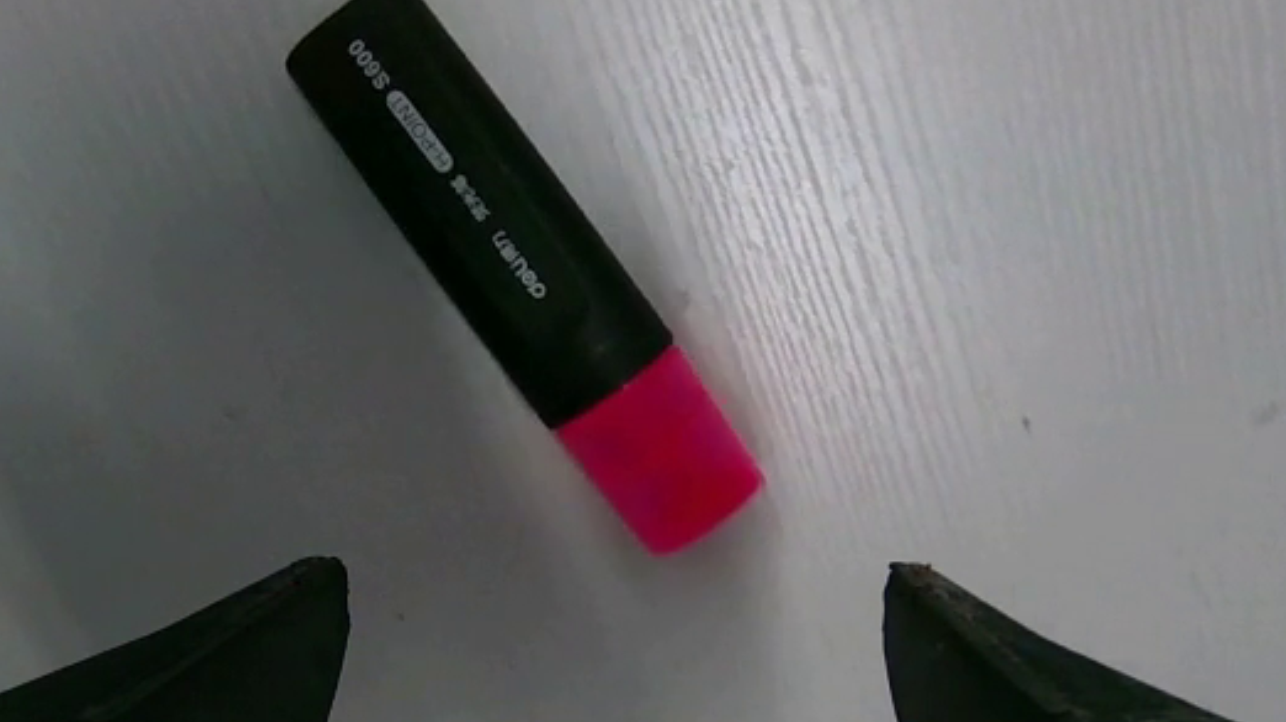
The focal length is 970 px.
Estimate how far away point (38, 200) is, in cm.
15.9
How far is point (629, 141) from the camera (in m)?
0.167
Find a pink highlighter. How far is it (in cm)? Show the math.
Position in the image: (412, 117)
Opposite edges: (337, 13), (717, 526)
Span in the image = √((717 - 337)² + (526 - 13)²) = 638 px
Physical span ≈ 10.4 cm
Distance from the camera = focal length × physical span / span in the image = 970 × 10.4 / 638 = 15.8 cm
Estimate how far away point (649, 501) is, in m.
0.174
